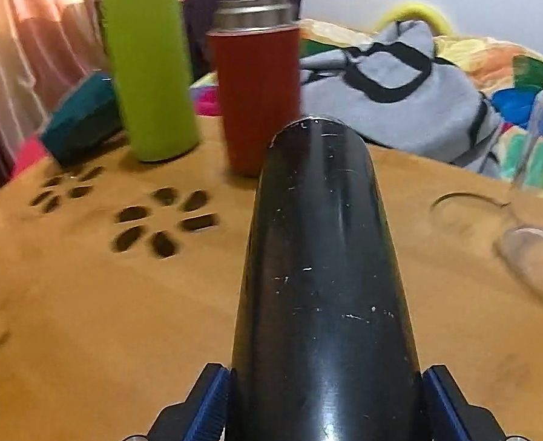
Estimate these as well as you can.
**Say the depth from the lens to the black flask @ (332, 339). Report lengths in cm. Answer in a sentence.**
The camera is separated from the black flask @ (332, 339) by 9.6 centimetres.

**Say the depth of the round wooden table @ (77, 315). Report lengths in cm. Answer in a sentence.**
The camera is separated from the round wooden table @ (77, 315) by 18.7 centimetres.

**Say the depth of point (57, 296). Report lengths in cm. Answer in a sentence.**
The camera is separated from point (57, 296) by 20.0 centimetres.

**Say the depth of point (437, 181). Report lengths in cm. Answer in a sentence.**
The camera is separated from point (437, 181) by 25.9 centimetres.

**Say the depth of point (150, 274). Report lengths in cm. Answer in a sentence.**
The camera is separated from point (150, 274) by 20.7 centimetres.

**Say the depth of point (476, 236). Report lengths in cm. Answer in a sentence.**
The camera is separated from point (476, 236) by 21.0 centimetres.

